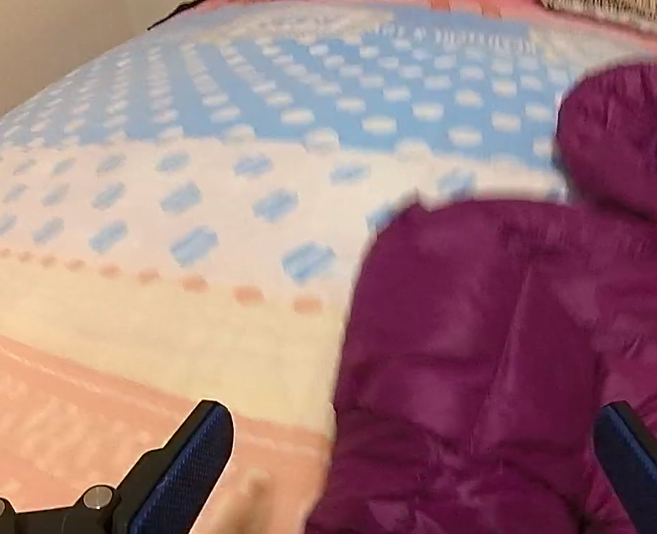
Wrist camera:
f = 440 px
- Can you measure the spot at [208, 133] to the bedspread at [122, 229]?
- about 13.8 cm
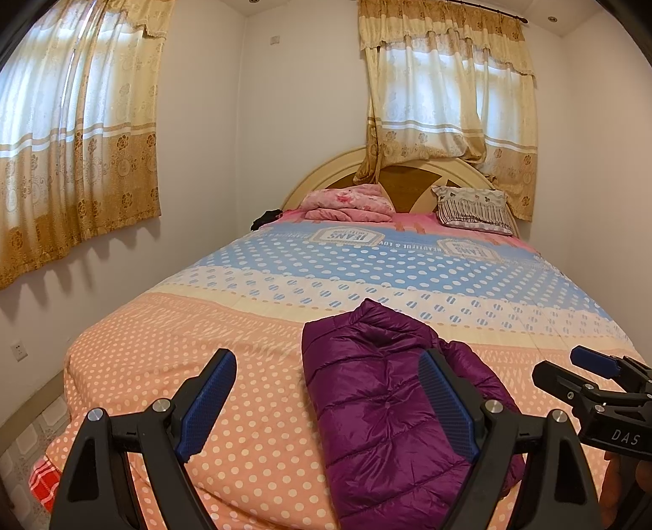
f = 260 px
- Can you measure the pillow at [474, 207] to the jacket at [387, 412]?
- about 169.6 cm
